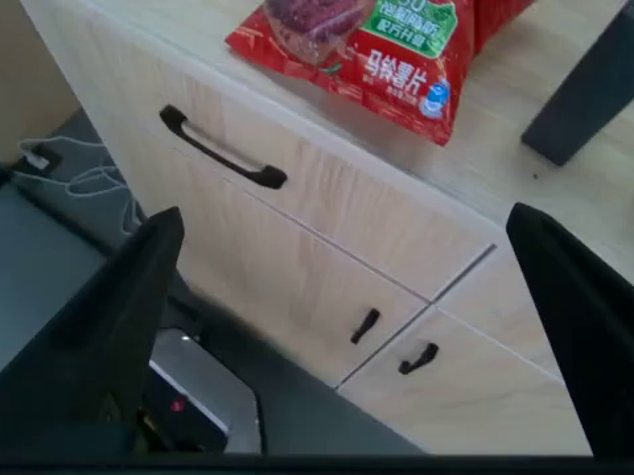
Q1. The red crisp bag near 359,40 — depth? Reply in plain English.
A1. The distance between the lens and the red crisp bag near 359,40 is 24.7 cm.

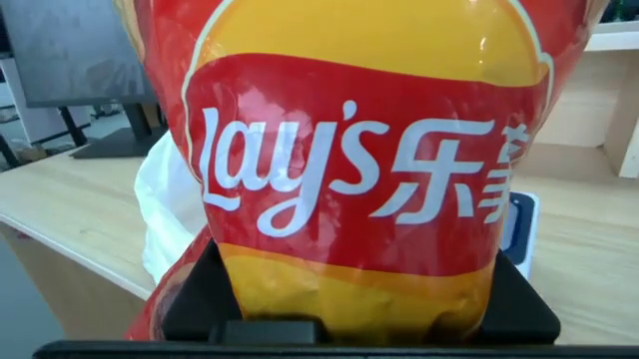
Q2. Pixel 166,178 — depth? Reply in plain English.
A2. The distance between the lens and pixel 166,178 is 32.5 cm.

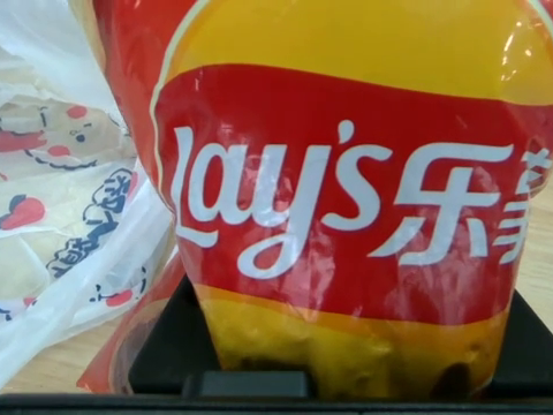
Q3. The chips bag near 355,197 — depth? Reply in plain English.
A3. The distance between the lens and the chips bag near 355,197 is 5.3 cm.

